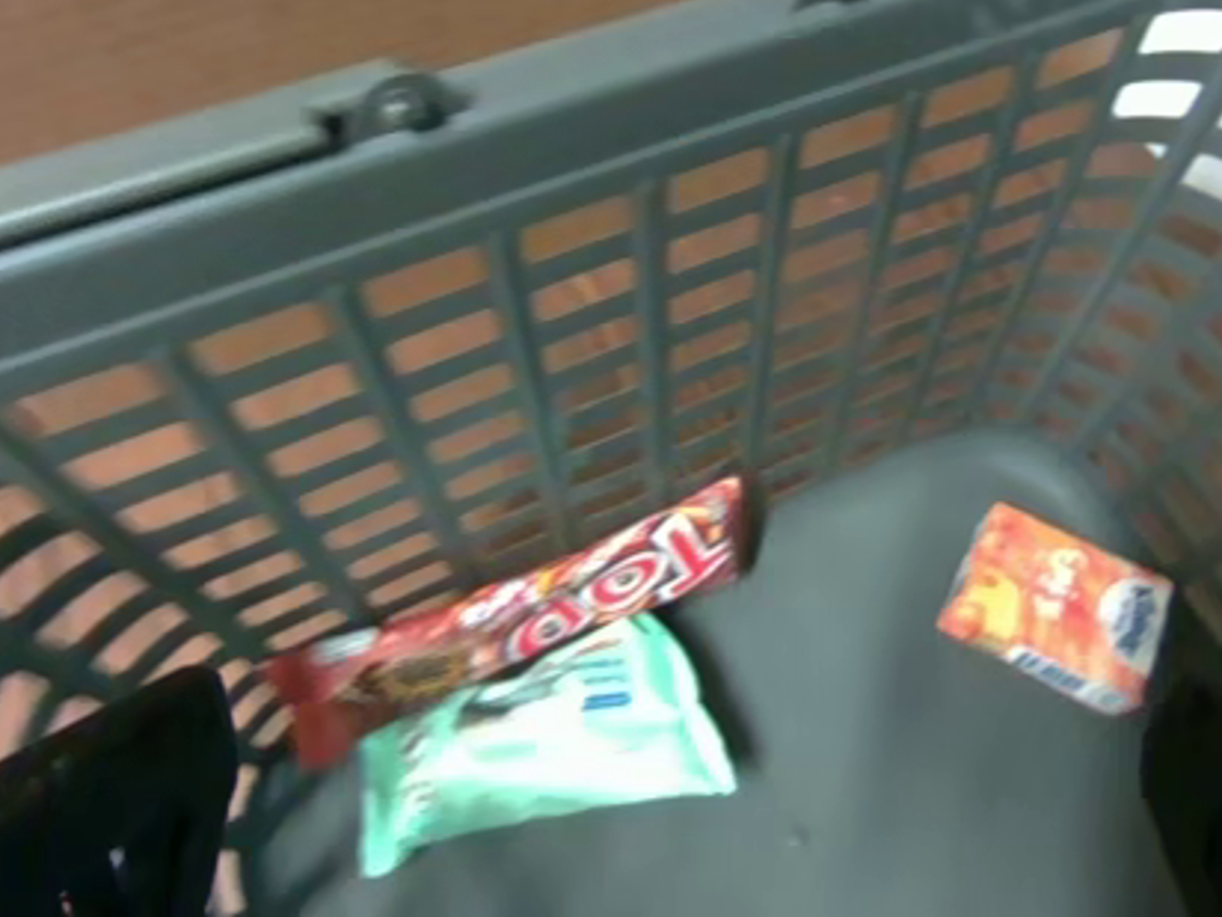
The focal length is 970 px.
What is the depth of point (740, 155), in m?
0.227
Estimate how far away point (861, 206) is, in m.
0.258
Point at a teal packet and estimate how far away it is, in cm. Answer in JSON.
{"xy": [576, 737], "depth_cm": 32.1}
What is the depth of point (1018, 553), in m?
0.372
